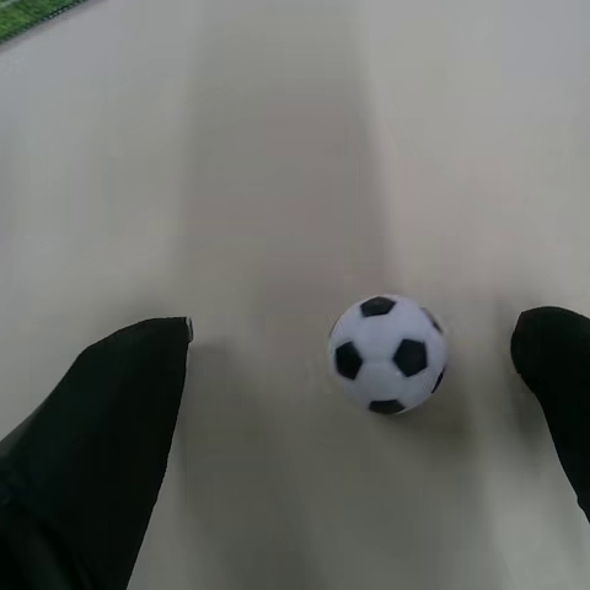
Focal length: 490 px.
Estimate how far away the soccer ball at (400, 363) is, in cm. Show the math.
True size ≈ 2.3 cm
Edges: (347, 310), (432, 395)
Size in pixels = √((432 - 347)² + (395 - 310)²) = 120 px
Depth = focal length × true size / size in pixels = 490 × 2.3 / 120 = 9.4 cm
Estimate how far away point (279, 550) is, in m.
0.086
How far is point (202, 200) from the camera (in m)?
0.123
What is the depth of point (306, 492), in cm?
9.0
